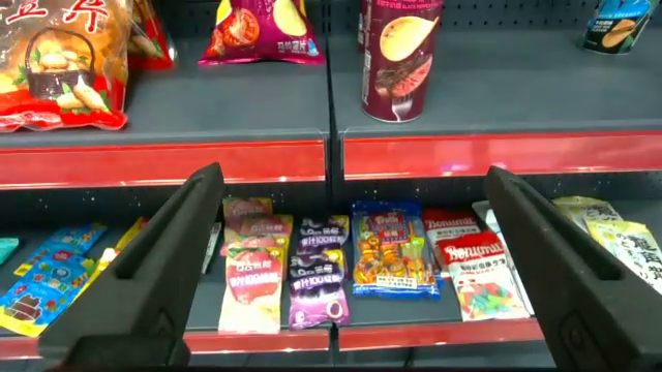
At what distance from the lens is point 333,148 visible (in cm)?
34.6

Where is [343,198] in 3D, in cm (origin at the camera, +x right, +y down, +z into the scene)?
(2.8, 1.6, 76.0)

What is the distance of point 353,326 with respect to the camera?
0.603 metres

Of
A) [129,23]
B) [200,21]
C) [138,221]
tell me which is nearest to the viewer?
[129,23]

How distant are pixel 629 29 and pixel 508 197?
53.0 cm

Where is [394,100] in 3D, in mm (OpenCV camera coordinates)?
(61, -88, 328)

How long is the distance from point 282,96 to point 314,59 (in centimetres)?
10.0

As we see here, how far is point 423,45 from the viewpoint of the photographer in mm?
298

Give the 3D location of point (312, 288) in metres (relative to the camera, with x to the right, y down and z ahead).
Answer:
(-0.035, 0.183, 0.641)

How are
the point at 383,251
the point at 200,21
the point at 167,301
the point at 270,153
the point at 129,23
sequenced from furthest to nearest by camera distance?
the point at 383,251, the point at 200,21, the point at 129,23, the point at 270,153, the point at 167,301

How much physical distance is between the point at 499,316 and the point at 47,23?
0.764 metres

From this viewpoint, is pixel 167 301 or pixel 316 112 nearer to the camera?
pixel 167 301

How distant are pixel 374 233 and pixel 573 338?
610mm

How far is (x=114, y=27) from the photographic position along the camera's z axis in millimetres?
375

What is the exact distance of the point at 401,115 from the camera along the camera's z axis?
1.105 ft

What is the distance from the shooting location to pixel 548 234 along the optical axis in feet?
0.299

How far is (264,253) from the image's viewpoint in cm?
67.3

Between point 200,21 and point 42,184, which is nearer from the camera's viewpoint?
point 42,184

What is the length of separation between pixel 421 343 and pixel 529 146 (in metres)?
0.448

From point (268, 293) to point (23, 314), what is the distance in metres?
0.538

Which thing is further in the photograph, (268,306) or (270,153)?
(268,306)

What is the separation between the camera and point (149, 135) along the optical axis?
332 millimetres

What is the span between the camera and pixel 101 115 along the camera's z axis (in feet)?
1.118
